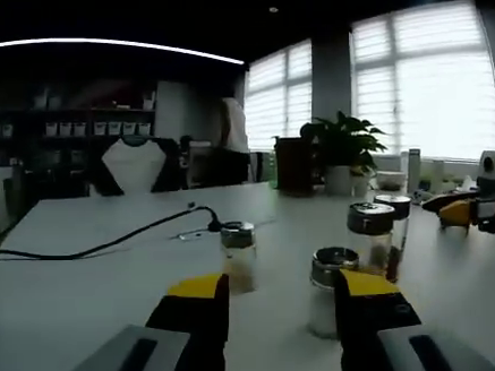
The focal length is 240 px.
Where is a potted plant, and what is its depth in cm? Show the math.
Location: (346, 140)
Edges: (316, 164), (375, 137)
Span in the image = √((375 − 316)² + (164 − 137)²) = 65 px
Actual span ≈ 28.8 cm
Depth = focal length × actual span / span in the image = 240 × 28.8 / 65 = 106.3 cm
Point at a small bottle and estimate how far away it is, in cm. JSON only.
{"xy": [237, 233], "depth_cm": 27.4}
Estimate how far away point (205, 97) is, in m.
5.367
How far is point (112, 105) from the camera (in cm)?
389.3
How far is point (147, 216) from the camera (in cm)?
59.5
